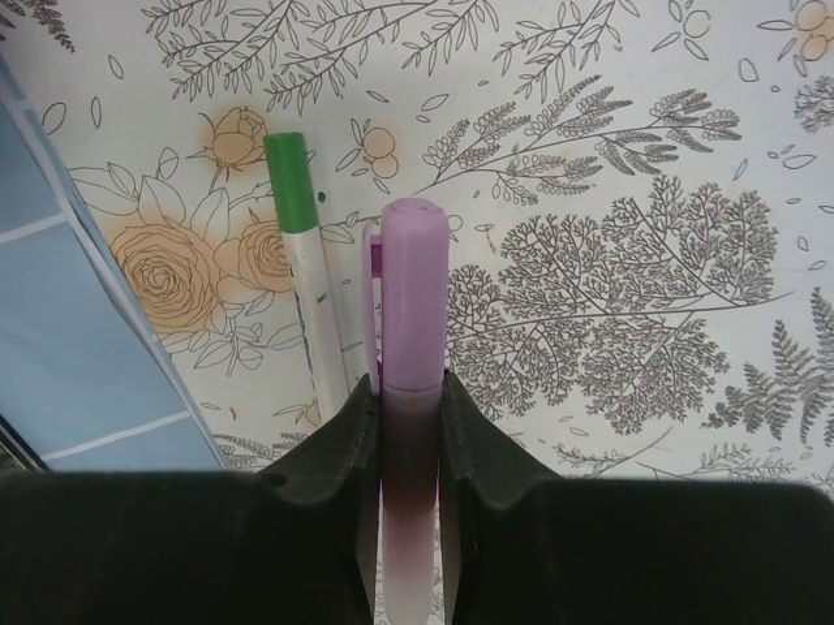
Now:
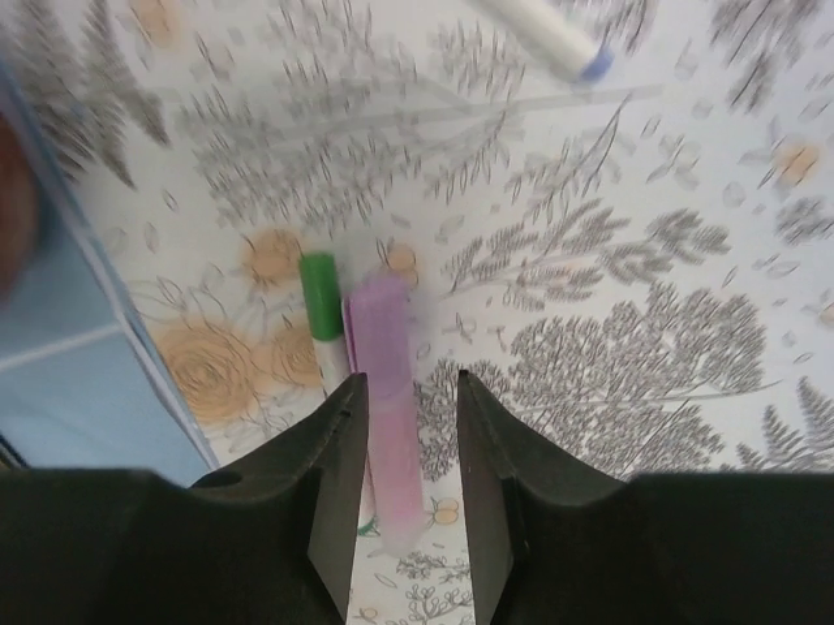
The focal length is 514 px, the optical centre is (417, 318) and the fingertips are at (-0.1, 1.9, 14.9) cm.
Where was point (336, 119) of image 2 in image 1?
out of view
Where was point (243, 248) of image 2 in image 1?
[201, 127]
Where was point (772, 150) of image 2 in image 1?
[791, 18]
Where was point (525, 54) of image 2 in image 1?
out of view
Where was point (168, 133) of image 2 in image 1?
out of view
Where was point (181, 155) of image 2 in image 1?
[127, 12]
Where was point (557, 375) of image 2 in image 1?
[551, 283]
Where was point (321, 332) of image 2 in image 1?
[290, 222]
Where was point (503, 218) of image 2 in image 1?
[492, 94]
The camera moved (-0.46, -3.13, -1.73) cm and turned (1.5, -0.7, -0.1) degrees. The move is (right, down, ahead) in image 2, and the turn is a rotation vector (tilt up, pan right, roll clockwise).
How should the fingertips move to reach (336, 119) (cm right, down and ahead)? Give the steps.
Same point in image 1: out of view, so can't triangulate
Depth ≈ 16.5 cm
Right of the camera = (x - centre x) × depth / focal length = (336 - 417) × 16.5 / 514 = -2.6 cm
Down from the camera = (y - centre y) × depth / focal length = (119 - 318) × 16.5 / 514 = -6.4 cm
From the fingertips = (right, down, depth) - fingertips = (-2.6, -6.4, 16.5) - (-0.1, 1.9, 14.9) = (-2.5, -8.3, 1.6) cm
Between the fingers? no
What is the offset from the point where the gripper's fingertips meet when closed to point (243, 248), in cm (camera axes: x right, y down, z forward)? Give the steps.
Same point in image 1: (201, 127)
Lens distortion: small
With the camera's turn undone = (201, 127) rotated by (-1.5, 0.7, 0.1) degrees = (211, 143)
Disparity in y = 143 - 248 = -105 px
Pixels from centre = 143 - 318 = -175 px
Depth = (focal length × move down - pixels from centre × move ahead) / disparity = (514 × (-3.13) - (-175) × (-1.73)) / (-105) = (-1608.82 - 302.75) / (-105) = -1911.57 / (-105) = 18.2 cm
Right of the camera = (x - centre x) × depth / focal length = (243 - 417) × 18.2 / 514 = -6.2 cm
Down from the camera = (y - centre y) × depth / focal length = (248 - 318) × 18.2 / 514 = -2.5 cm
From the fingertips = (right, down, depth) - fingertips = (-6.2, -2.5, 18.2) - (-0.1, 1.9, 14.9) = (-6.1, -4.4, 3.3) cm
Between the fingers? no
